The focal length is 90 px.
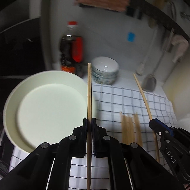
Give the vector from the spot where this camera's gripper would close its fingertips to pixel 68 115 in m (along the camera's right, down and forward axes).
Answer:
(-0.075, 0.026, 0.140)

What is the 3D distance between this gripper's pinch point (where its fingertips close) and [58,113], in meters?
0.17

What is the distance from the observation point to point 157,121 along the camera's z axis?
144 mm

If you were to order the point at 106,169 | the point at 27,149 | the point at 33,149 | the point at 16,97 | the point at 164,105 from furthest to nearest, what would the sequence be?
the point at 164,105
the point at 16,97
the point at 106,169
the point at 33,149
the point at 27,149

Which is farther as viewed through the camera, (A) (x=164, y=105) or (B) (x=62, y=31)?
(A) (x=164, y=105)

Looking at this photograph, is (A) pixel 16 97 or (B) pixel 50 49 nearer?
(A) pixel 16 97

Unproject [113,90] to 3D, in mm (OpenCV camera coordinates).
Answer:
(81, -19, 381)

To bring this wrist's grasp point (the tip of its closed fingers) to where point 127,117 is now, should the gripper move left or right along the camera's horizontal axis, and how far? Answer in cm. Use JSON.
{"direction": "right", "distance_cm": 13.3}

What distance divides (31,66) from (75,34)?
0.883ft

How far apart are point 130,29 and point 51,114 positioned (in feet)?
1.53

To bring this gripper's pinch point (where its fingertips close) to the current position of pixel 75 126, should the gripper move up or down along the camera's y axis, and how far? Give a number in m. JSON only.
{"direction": "down", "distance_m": 0.054}

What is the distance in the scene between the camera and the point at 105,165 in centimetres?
20.2

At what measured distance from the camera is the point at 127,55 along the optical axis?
0.40 m

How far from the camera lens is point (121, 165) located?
0.144 ft

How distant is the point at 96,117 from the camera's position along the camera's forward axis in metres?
0.30

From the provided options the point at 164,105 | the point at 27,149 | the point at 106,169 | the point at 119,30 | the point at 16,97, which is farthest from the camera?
the point at 164,105

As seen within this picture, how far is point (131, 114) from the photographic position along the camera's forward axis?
33.7cm

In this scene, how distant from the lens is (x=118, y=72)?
1.558 ft

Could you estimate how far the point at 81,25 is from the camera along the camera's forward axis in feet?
0.97

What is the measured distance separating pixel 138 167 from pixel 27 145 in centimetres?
27.3

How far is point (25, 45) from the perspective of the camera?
0.836ft

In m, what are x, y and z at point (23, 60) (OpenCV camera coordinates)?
(-0.341, -0.172, 0.310)

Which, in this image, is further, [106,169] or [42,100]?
[42,100]

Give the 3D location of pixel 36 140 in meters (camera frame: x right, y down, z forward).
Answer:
(-0.169, 0.130, 0.194)

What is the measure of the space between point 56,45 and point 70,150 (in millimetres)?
445

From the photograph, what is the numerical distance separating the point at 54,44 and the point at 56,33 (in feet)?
0.20

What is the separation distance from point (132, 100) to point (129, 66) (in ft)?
0.63
